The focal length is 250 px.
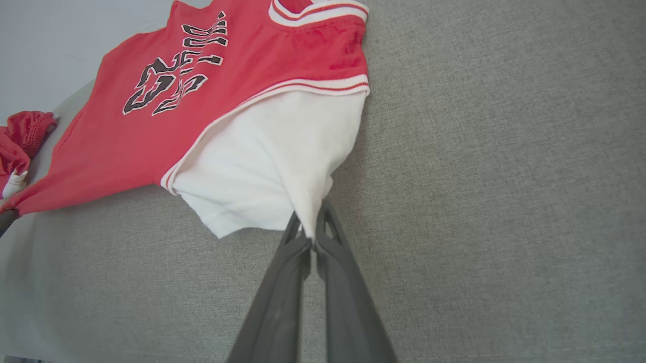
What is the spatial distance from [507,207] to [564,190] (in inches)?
1.05

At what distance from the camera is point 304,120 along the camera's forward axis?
0.147 meters

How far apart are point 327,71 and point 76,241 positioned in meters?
0.294

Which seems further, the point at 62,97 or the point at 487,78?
the point at 62,97

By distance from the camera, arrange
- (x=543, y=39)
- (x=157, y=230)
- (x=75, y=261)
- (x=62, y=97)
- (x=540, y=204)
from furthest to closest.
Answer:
1. (x=62, y=97)
2. (x=75, y=261)
3. (x=157, y=230)
4. (x=543, y=39)
5. (x=540, y=204)

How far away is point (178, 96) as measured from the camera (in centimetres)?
22.9

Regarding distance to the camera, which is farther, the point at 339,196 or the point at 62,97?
the point at 62,97

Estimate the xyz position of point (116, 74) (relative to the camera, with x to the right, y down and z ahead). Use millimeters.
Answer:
(-286, -148, 337)

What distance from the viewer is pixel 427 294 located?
0.128 metres

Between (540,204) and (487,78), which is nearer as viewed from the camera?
(540,204)

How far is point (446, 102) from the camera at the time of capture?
14.8cm

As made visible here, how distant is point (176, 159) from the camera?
7.52 inches

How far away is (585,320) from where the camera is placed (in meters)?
0.105

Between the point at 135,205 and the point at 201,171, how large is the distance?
113 mm

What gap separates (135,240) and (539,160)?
0.289 meters

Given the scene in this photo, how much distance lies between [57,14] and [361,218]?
0.804 meters

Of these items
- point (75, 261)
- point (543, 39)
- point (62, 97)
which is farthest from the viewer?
point (62, 97)

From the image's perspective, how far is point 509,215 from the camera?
122mm

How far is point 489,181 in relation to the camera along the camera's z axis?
0.128m

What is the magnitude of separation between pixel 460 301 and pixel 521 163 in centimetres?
7.7

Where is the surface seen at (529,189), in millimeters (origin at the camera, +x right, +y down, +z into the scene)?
(104, 5, 121)

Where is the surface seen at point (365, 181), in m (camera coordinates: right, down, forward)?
(0.026, 0.001, 0.151)

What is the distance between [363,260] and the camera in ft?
0.461
